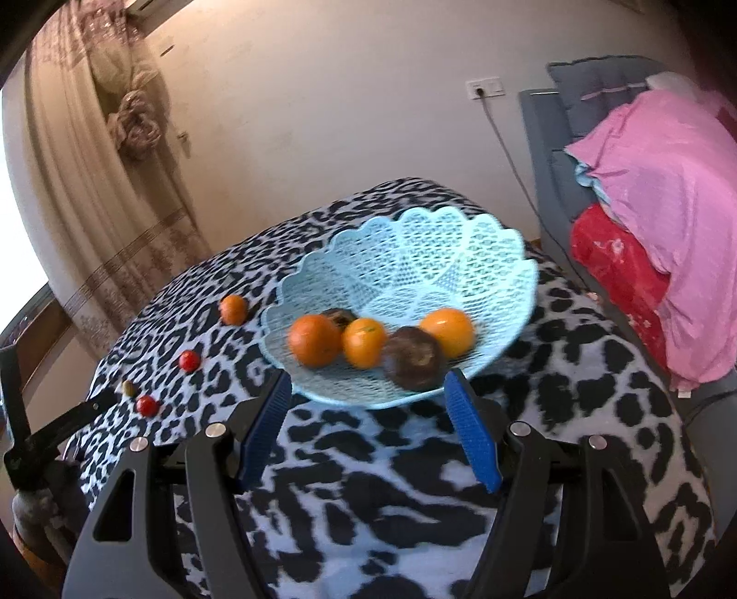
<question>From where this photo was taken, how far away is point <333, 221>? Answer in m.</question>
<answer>0.510 m</answer>
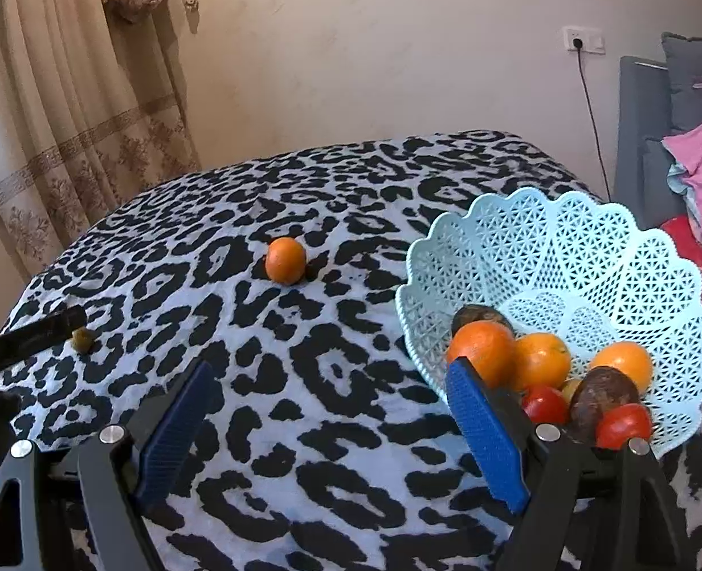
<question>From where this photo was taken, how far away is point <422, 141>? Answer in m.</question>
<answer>0.515 m</answer>
